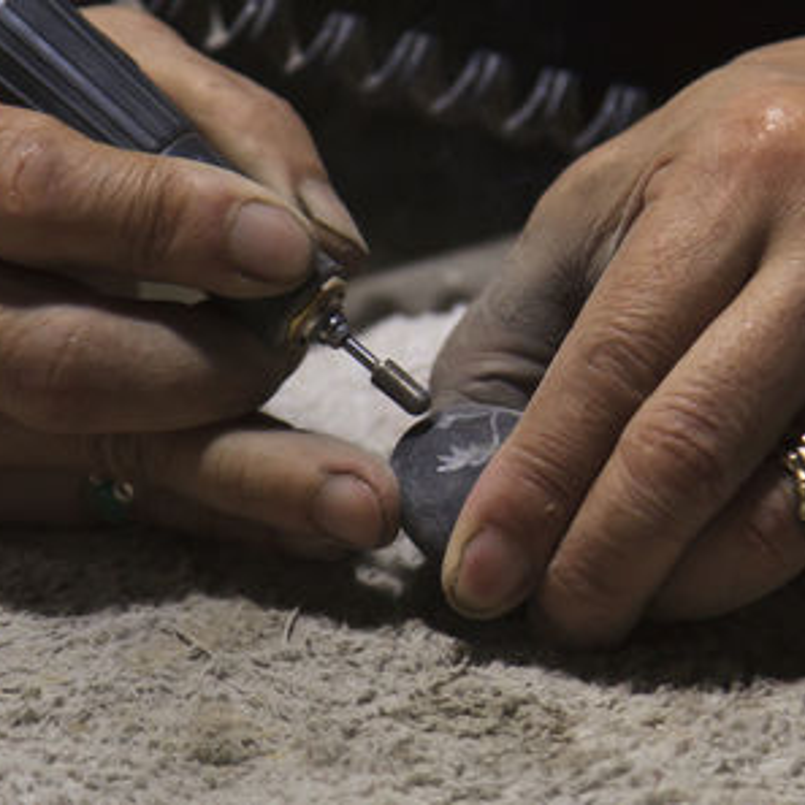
**Question:** Tell me the distance between the drill bit at column 372, row 364 and the spot at pixel column 340, row 402.
**Answer:** About 62 mm

**Question:** Where along the depth axis is the drill bit at column 372, row 364, counting from the camera?
**Answer:** About 334 mm

**Question:** So which is further, the spot at pixel column 483, row 654 or the spot at pixel column 340, row 402?
**Answer:** The spot at pixel column 340, row 402

**Question:** Please give distance of the spot at pixel column 220, row 540 from the spot at pixel column 483, row 654.
**Answer:** About 58 mm

**Question:** Quick sanity check: the spot at pixel column 210, row 234 more than 130 mm out from the camera? Reply YES or NO.
**Answer:** YES

**Question:** Work out how far the spot at pixel column 220, row 540 is from the camera's viewpoint.
**Answer:** About 353 mm

